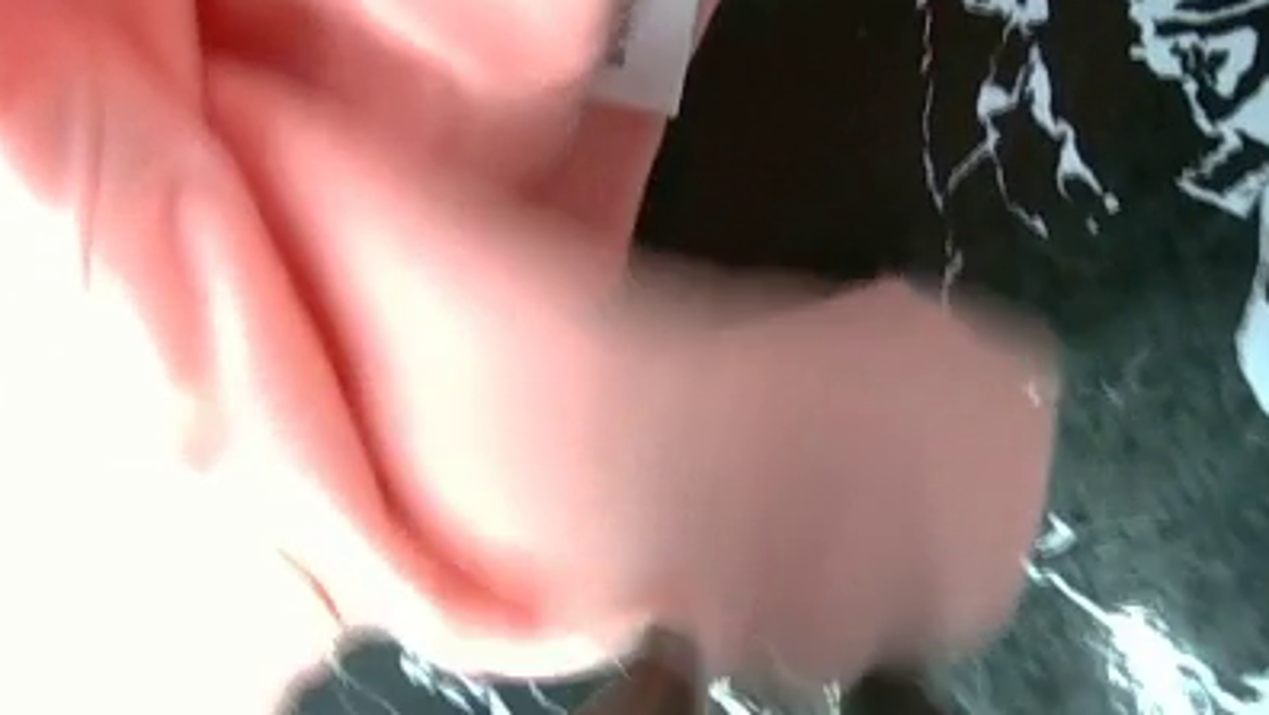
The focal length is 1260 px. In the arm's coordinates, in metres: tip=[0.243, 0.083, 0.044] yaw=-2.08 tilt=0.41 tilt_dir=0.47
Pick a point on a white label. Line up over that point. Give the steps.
White label: at (648, 56)
Going straight down, the gripper lands at: (780, 616)
Gap right in the picture ≈ -0.024 m
Gap up in the picture ≈ 0.058 m
Picture right, in the arm's axes = (cos(yaw), sin(yaw)) = (cos(-2.08), sin(-2.08)) = (-0.487, -0.873)
Picture up, in the arm's axes = (-sin(yaw), cos(yaw)) = (0.873, -0.487)
Move = gap right * picture right + gap up * picture up = -0.024 * (-0.487, -0.873) + 0.058 * (0.873, -0.487) = (0.062, -0.007) m
New position = tip + move = (0.243, 0.083) + (0.062, -0.007) = (0.305, 0.076) m
Distance to move = sqrt(0.062^2 + (-0.007)^2) = 0.062 m
Already lined up (within 0.02 m)? 0.062 >= 0.02, so no
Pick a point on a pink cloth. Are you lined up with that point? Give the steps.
Pink cloth: at (200, 328)
Going straight down, the gripper lands at: (780, 616)
Gap right in the picture ≈ -0.060 m
Gap up in the picture ≈ 0.038 m
Picture right, in the arm's axes = (cos(yaw), sin(yaw)) = (cos(-2.08), sin(-2.08)) = (-0.487, -0.873)
Picture up, in the arm's axes = (-sin(yaw), cos(yaw)) = (0.873, -0.487)
Move = gap right * picture right + gap up * picture up = -0.060 * (-0.487, -0.873) + 0.038 * (0.873, -0.487) = (0.062, 0.034) m
New position = tip + move = (0.243, 0.083) + (0.062, 0.034) = (0.305, 0.117) m
Distance to move = sqrt(0.062^2 + 0.034^2) = 0.071 m
Lined up (within 0.02 m)? 0.071 >= 0.02, so no
